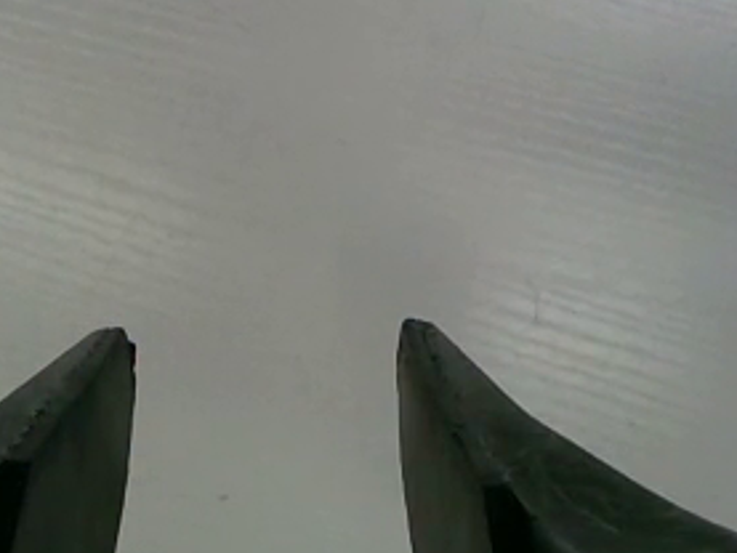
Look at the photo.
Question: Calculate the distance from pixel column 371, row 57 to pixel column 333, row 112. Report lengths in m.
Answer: Estimated: 0.019m.

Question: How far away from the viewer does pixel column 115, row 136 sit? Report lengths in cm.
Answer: The camera is 29.8cm from pixel column 115, row 136.

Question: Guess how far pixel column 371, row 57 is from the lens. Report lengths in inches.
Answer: I'd estimate 11.4in.

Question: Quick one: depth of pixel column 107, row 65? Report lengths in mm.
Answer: Depth: 292mm.

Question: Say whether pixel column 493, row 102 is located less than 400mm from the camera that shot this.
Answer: Yes.

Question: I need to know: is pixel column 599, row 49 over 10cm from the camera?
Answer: Yes.

